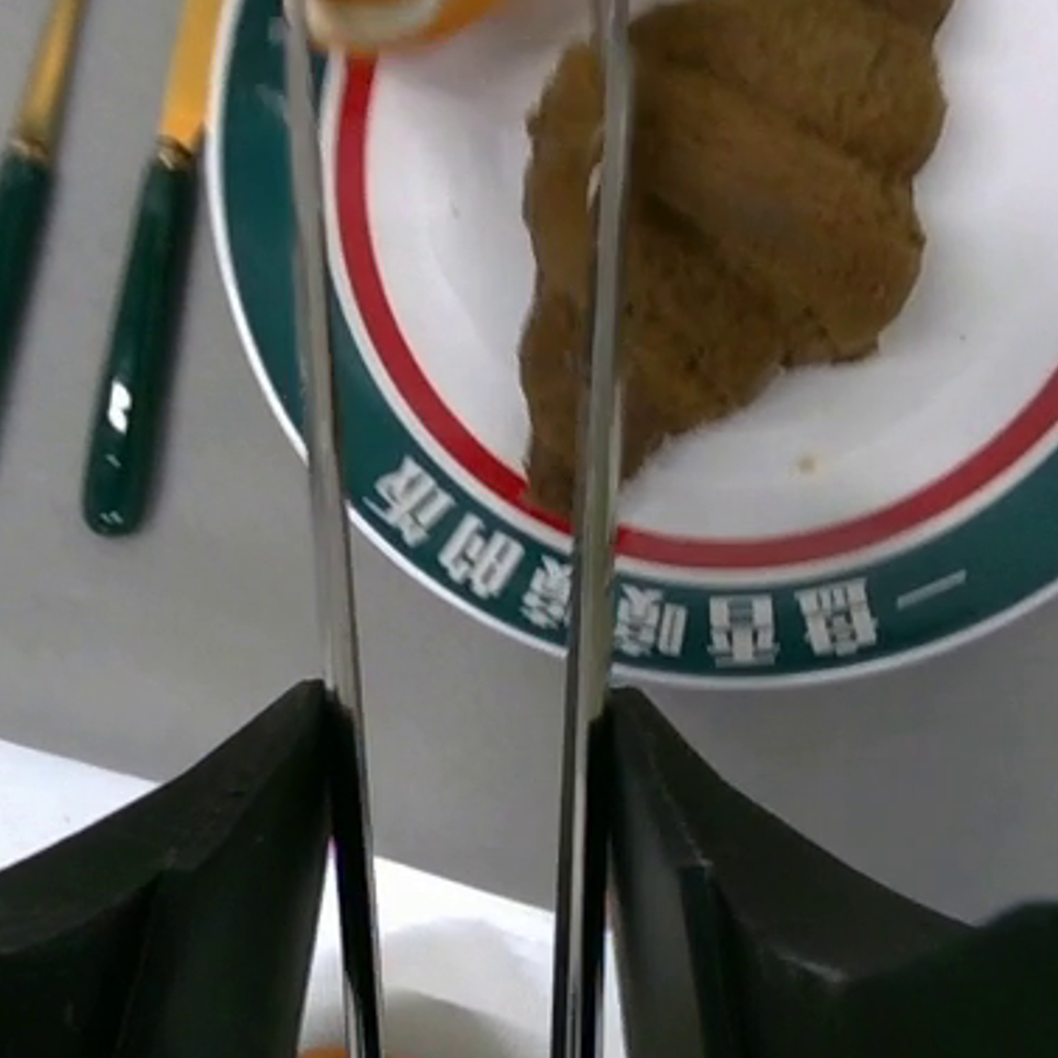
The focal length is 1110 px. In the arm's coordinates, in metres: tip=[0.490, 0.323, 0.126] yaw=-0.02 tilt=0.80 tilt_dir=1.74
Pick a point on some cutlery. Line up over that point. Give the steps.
Cutlery: pixel (9, 298)
Going straight down, the gripper lands at: (548, 635)
Offset right in the picture ~ -0.123 m
Offset up in the picture ~ 0.070 m
Picture right, in the arm's axes = (cos(yaw), sin(yaw)) = (cos(-0.02), sin(-0.02)) = (1.000, -0.020)
Picture up, in the arm's axes = (-sin(yaw), cos(yaw)) = (0.020, 1.000)
Move = offset right * picture right + offset up * picture up = -0.123 * (1.000, -0.020) + 0.070 * (0.020, 1.000) = (-0.122, 0.072) m
New position = tip + move = (0.490, 0.323) + (-0.122, 0.072) = (0.368, 0.395) m
Distance to move = sqrt((-0.122)**2 + 0.072**2) = 0.142 m
Lined up to begin with (within 0.02 m)? 0.142 >= 0.02, so no
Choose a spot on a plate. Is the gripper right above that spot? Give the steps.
Plate: pixel (708, 627)
Going straight down, the gripper lands at: (548, 635)
Offset right in the picture ~ 0.031 m
Offset up in the picture ~ 0.002 m
Picture right, in the arm's axes = (cos(yaw), sin(yaw)) = (cos(-0.02), sin(-0.02)) = (1.000, -0.020)
Picture up, in the arm's axes = (-sin(yaw), cos(yaw)) = (0.020, 1.000)
Move = offset right * picture right + offset up * picture up = 0.031 * (1.000, -0.020) + 0.002 * (0.020, 1.000) = (0.031, 0.001) m
New position = tip + move = (0.490, 0.323) + (0.031, 0.001) = (0.521, 0.324) m
Distance to move = sqrt(0.031**2 + 0.001**2) = 0.031 m
Lined up (within 0.02 m)? 0.031 >= 0.02, so no
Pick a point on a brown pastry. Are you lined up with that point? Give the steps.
Brown pastry: pixel (750, 189)
Going straight down, the gripper lands at: (548, 635)
Offset right in the picture ~ 0.036 m
Offset up in the picture ~ 0.076 m
Picture right, in the arm's axes = (cos(yaw), sin(yaw)) = (cos(-0.02), sin(-0.02)) = (1.000, -0.020)
Picture up, in the arm's axes = (-sin(yaw), cos(yaw)) = (0.020, 1.000)
Move = offset right * picture right + offset up * picture up = 0.036 * (1.000, -0.020) + 0.076 * (0.020, 1.000) = (0.038, 0.075) m
New position = tip + move = (0.490, 0.323) + (0.038, 0.075) = (0.528, 0.398) m
Distance to move = sqrt(0.038**2 + 0.075**2) = 0.084 m
Lined up (within 0.02 m)? 0.084 >= 0.02, so no
